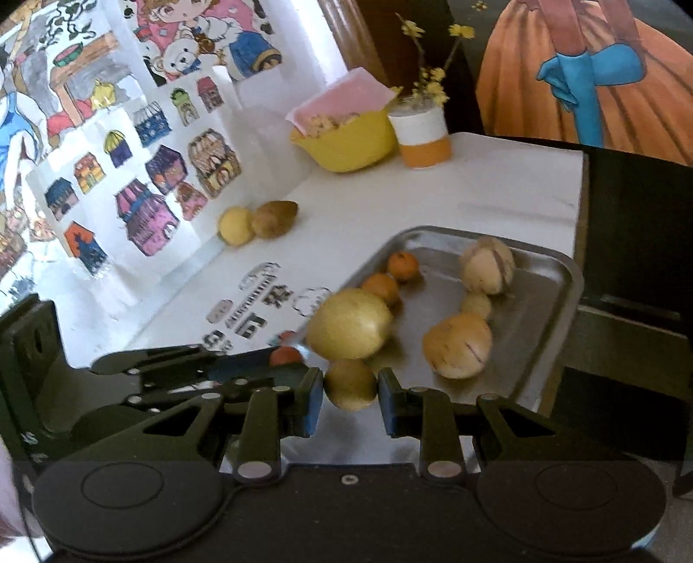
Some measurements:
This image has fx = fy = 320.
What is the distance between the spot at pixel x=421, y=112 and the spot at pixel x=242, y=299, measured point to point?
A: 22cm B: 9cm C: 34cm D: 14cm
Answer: C
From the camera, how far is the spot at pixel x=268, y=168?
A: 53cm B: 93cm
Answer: A
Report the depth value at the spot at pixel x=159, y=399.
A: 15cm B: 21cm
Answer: A
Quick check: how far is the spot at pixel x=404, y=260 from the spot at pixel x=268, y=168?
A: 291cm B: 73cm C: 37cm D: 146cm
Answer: C
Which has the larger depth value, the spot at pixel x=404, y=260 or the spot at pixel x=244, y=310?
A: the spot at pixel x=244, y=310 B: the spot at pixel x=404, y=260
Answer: A
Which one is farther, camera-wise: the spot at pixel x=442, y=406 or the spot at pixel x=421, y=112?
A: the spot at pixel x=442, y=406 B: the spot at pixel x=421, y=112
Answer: B
